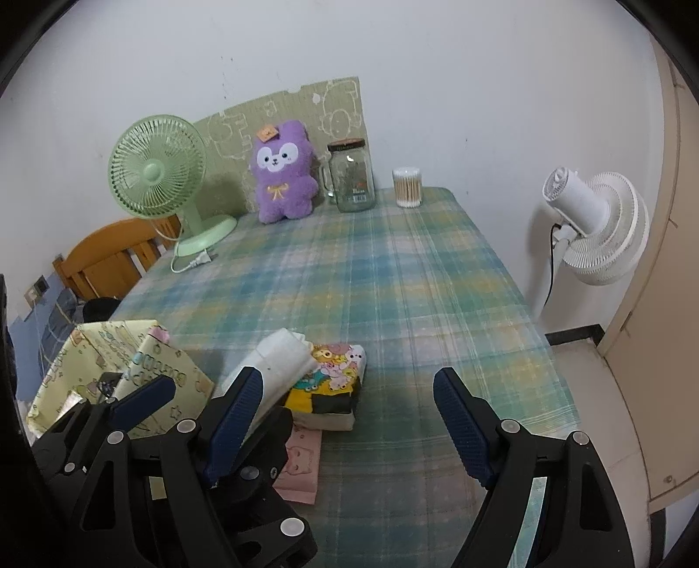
the box at pixel (131, 363) camera range:
14.8 centimetres
pixel (446, 253) depth from viewpoint:
35.3 centimetres
pixel (406, 163) depth (from camera):
54.1 centimetres
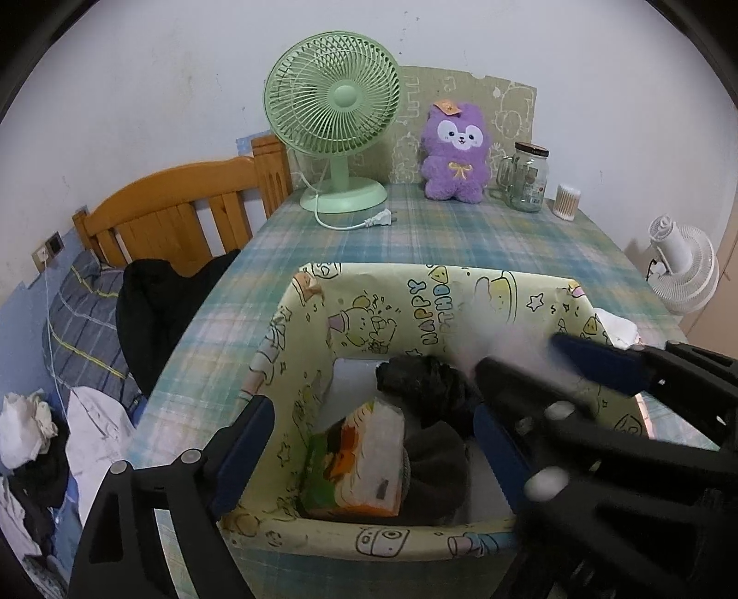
the tissue pack at pixel (355, 465) camera range:
11.2 centimetres
the yellow-green cartoon box at pixel (429, 295) depth from viewpoint:
17.8 centimetres
pixel (198, 395) depth (from camera):
21.5 centimetres
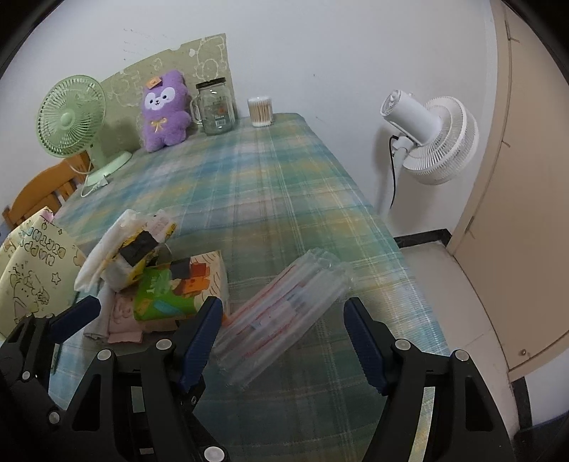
pixel (285, 312) camera range:
14.1 centimetres
the white floor fan at pixel (427, 135) depth from viewpoint:
41.9 centimetres
pixel (145, 291) depth (from camera):
13.6 centimetres
